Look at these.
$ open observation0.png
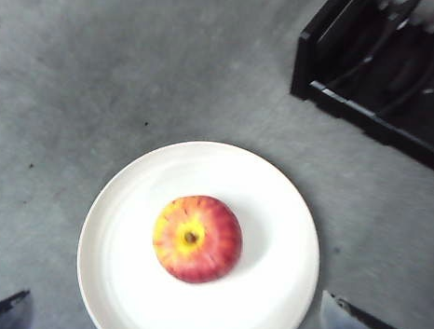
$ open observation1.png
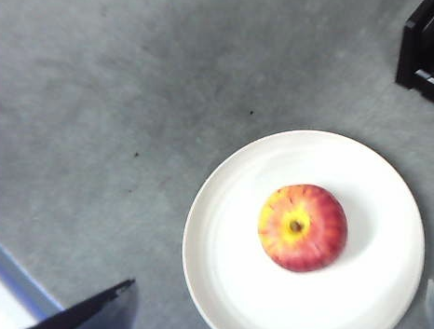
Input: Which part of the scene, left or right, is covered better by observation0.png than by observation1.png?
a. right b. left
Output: a.
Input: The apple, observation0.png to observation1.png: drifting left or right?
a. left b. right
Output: b.
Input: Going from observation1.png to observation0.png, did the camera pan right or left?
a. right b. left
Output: a.
